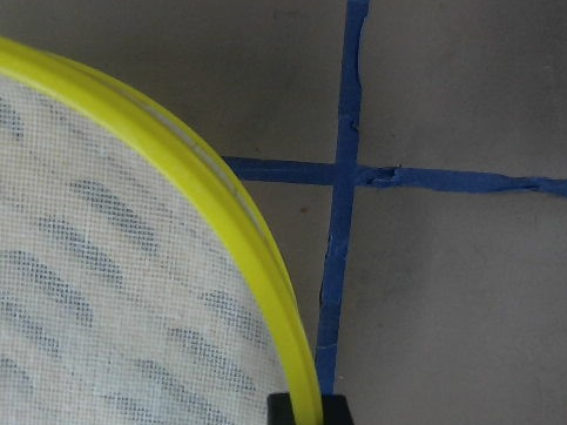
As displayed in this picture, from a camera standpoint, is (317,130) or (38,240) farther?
(317,130)

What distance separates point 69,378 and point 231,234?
0.074 meters

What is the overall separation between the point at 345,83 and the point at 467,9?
6.3 cm

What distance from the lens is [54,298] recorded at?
15.5 cm

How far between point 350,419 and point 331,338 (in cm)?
12.5

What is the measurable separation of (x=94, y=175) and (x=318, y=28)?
13.6cm

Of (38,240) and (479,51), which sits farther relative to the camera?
(479,51)

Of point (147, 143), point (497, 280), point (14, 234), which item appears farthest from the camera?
point (497, 280)

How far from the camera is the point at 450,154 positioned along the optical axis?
0.842 feet

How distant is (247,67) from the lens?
243 millimetres

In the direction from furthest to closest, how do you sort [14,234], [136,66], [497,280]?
[497,280], [136,66], [14,234]

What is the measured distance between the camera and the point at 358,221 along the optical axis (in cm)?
25.7

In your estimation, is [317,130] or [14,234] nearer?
[14,234]

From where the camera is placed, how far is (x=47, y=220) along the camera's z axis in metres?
0.151

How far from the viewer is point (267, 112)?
0.808ft

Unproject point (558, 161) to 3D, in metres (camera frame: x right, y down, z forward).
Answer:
(0.129, -0.024, 0.262)

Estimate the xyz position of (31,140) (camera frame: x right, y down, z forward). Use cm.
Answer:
(-6.8, -1.9, 14.5)

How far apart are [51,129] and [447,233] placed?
0.608ft

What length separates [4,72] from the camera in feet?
0.399

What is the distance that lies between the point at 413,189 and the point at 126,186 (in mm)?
150

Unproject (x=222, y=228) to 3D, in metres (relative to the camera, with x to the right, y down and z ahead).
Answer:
(-0.015, 0.004, 0.130)

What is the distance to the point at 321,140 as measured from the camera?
0.250 m

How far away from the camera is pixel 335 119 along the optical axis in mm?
250
